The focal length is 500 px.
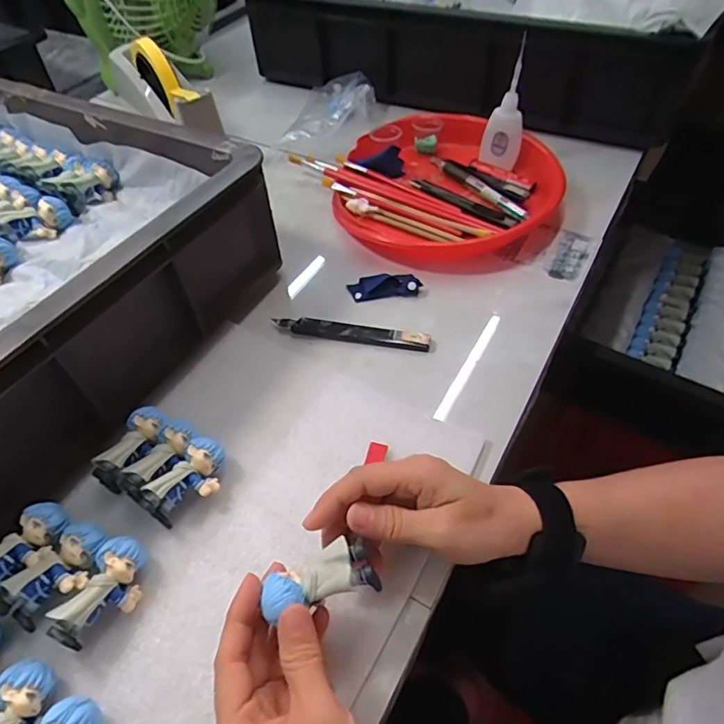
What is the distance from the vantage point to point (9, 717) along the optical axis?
0.254 meters

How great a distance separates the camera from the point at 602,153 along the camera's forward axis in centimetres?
60.7

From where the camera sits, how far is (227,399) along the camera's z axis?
404mm

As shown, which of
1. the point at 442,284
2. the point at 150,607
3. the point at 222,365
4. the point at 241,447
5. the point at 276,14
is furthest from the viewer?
the point at 276,14

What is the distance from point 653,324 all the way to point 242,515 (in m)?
0.634

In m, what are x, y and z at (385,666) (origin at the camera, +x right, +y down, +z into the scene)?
(0.013, 0.174, 0.285)

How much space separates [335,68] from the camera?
75.0 centimetres

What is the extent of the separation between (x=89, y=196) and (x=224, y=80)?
1.396ft

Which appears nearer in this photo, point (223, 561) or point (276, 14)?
point (223, 561)

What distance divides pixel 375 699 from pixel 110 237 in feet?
1.366

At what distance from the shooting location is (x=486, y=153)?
1.944ft

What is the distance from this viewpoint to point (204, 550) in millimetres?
327

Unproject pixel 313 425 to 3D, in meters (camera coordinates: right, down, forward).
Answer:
(-0.038, 0.049, 0.385)

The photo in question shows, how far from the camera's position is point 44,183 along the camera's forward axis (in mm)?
473

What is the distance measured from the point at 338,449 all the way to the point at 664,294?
2.012 feet

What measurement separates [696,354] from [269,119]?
710mm

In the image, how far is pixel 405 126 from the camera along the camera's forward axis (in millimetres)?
602

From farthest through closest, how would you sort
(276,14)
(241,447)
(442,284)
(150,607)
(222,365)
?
(276,14)
(442,284)
(222,365)
(241,447)
(150,607)

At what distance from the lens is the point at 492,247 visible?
48.5 centimetres

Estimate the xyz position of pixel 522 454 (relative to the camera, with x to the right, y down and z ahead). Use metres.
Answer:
(0.200, 0.115, 0.622)

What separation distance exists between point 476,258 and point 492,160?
0.166 m

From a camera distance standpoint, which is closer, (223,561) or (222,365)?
(223,561)

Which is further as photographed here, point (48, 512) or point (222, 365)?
point (222, 365)
